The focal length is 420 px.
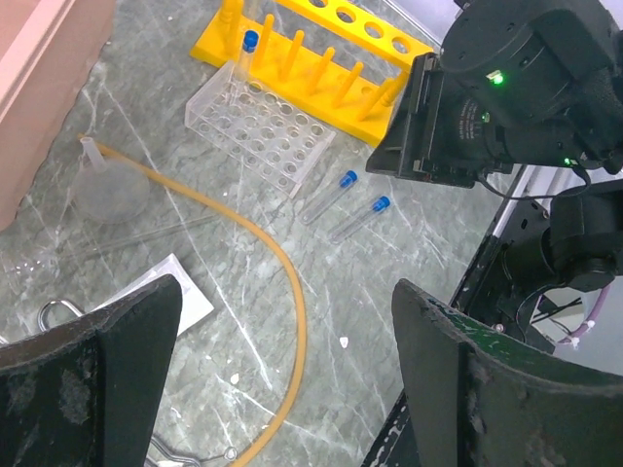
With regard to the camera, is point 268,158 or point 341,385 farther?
point 268,158

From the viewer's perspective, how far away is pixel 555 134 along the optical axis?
0.859 feet

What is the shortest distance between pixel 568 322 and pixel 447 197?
199 millimetres

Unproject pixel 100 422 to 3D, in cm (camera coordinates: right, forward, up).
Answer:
(-4.5, 8.8, -4.1)

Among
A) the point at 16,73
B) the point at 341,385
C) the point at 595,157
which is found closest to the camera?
the point at 16,73

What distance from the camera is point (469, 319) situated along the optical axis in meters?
0.10

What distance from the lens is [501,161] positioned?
0.32 metres

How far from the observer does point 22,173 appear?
31.7cm

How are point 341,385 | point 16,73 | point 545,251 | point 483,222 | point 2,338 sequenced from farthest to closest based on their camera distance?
point 483,222 > point 545,251 > point 341,385 > point 2,338 > point 16,73

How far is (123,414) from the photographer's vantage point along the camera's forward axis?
0.326 feet

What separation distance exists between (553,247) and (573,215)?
3.4cm

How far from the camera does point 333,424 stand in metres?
0.37

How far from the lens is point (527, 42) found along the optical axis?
0.22m

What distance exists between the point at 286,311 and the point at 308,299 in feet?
0.08

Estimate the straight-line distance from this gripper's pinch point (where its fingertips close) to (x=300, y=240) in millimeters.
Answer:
269

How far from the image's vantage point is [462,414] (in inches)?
3.29

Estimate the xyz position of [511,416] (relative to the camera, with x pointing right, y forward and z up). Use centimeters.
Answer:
(3.1, 6.5, -2.8)

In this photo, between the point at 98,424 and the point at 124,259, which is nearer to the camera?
the point at 98,424

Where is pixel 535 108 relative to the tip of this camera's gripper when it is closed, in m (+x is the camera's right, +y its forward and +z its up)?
(0.138, 0.094, 0.090)

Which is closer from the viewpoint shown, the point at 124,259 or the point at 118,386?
the point at 118,386

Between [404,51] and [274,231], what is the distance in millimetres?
233

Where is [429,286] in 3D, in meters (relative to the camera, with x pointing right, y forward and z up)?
(0.125, 0.449, -0.056)

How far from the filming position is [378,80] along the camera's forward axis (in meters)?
0.53

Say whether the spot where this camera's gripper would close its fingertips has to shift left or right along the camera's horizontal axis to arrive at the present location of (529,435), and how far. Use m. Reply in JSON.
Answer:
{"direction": "right", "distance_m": 0.040}

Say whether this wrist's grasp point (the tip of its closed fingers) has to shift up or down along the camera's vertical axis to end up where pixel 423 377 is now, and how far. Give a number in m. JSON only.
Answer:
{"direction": "down", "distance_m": 0.019}

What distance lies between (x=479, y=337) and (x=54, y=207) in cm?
36.9
